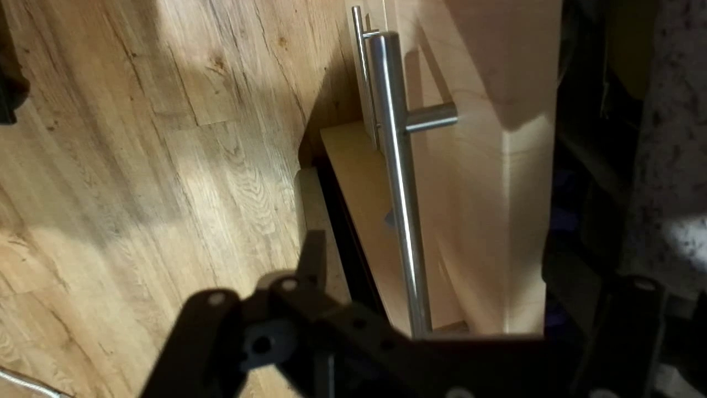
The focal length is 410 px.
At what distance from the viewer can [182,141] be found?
89.9 centimetres

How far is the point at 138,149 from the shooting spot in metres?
0.889

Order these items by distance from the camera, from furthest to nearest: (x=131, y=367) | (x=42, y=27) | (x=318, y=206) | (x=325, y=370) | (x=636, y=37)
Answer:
(x=131, y=367) → (x=42, y=27) → (x=318, y=206) → (x=636, y=37) → (x=325, y=370)

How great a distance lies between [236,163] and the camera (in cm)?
94.3

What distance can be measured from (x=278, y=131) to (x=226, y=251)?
0.339 m

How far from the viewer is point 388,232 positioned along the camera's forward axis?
0.479 metres

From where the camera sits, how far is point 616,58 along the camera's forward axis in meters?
0.195

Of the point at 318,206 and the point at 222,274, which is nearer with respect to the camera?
the point at 318,206

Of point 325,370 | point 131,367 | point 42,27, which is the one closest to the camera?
point 325,370

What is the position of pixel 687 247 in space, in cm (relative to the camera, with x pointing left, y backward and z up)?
(-9.9, -12.2, -1.4)

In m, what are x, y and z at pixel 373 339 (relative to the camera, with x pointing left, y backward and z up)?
(-0.004, -0.087, -0.030)

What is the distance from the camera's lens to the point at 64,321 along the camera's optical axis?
3.371ft

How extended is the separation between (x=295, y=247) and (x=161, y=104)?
463 millimetres

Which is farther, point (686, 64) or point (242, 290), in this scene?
point (242, 290)

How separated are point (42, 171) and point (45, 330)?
17.14 inches

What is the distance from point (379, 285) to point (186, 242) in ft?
2.430

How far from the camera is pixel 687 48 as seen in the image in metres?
0.105

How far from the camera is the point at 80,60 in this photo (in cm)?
80.0

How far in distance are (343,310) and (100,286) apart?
3.680 feet

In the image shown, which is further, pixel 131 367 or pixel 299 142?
pixel 131 367

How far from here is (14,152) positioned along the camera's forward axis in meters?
0.847

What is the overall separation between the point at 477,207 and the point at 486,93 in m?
0.050

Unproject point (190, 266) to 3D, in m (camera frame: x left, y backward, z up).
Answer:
(0.420, -1.029, -0.170)
